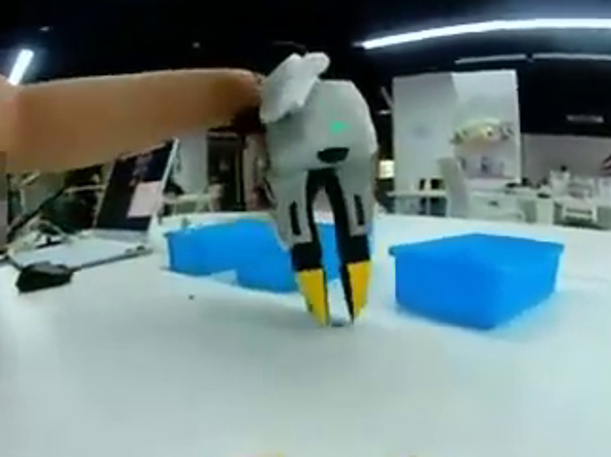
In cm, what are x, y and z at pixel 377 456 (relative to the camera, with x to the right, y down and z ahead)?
(3.1, 10.2, 15.7)

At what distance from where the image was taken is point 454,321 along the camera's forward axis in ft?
1.03

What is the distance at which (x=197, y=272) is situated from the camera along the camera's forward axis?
552 millimetres

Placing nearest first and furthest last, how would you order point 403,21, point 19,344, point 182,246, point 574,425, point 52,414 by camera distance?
point 574,425, point 52,414, point 19,344, point 182,246, point 403,21

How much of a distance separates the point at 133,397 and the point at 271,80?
224 mm

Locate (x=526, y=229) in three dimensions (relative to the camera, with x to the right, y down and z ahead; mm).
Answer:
(538, -9, 870)

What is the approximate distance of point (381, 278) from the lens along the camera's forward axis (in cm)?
47.9

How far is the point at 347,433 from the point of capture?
0.18 metres

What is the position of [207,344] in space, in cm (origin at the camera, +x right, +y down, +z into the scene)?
(-7.9, 9.0, 30.0)

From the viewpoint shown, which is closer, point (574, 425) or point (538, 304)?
point (574, 425)

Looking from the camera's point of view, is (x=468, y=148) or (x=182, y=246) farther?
(x=468, y=148)

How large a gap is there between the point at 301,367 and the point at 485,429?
5.04 inches

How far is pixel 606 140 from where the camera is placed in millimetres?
3970

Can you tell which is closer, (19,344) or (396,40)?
(19,344)

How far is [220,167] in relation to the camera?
483.2 centimetres

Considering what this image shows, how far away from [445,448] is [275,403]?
0.325 ft

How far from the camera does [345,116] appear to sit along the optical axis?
0.853 feet

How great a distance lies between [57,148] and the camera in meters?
0.29

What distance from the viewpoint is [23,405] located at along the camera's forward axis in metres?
0.20

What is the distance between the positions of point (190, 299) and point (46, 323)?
0.17m

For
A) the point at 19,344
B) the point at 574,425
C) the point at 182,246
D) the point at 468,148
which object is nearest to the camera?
the point at 574,425

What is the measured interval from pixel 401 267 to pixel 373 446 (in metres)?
0.21

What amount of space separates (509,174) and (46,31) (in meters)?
4.92
